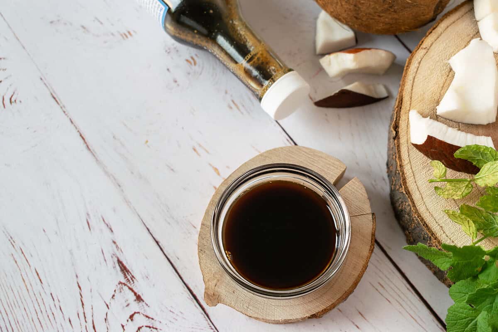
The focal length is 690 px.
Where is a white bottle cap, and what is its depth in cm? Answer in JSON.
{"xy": [285, 95], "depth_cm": 40.8}
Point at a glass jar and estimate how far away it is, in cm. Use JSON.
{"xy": [299, 179], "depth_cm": 40.0}
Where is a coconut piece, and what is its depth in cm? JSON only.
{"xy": [443, 141], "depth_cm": 37.3}
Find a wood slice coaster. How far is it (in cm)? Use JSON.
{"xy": [318, 297], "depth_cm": 38.7}
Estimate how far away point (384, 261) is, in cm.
42.0
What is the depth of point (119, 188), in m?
0.435
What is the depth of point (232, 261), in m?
0.389
